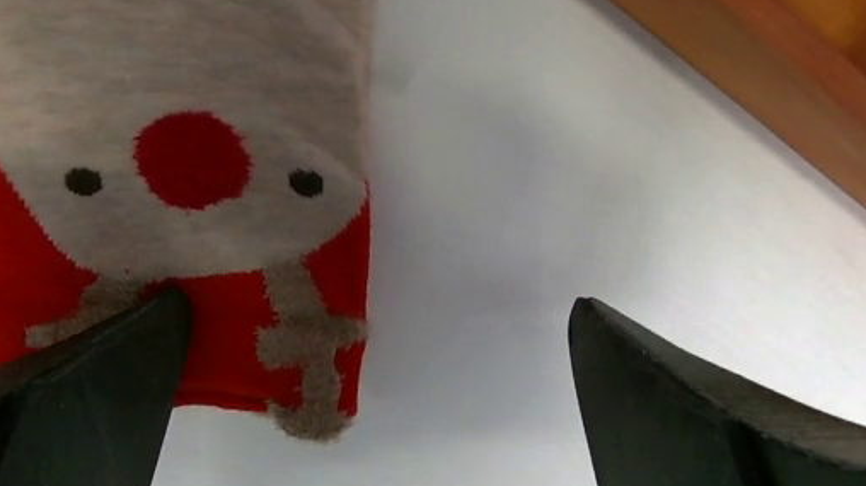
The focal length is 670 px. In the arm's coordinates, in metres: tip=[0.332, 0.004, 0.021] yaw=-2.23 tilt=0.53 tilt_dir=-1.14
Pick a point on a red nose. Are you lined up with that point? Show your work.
Red nose: at (191, 156)
Going straight down, the gripper lands at: (370, 293)
Error right in the image ≈ -0.035 m
Error up in the image ≈ 0.036 m
Image right, in the arm's axes = (cos(yaw), sin(yaw)) = (cos(-2.23), sin(-2.23)) = (-0.612, -0.790)
Image up, in the arm's axes = (-sin(yaw), cos(yaw)) = (0.790, -0.612)
Move = error right · image right + error up · image up = -0.035 · (-0.612, -0.790) + 0.036 · (0.790, -0.612) = (0.050, 0.006) m
Target = tip + move = (0.332, 0.004) + (0.050, 0.006) = (0.382, 0.010) m
Distance to move = √(0.050² + 0.006²) = 0.050 m
Lined up (within 0.02 m)? 0.050 ≥ 0.02, so no
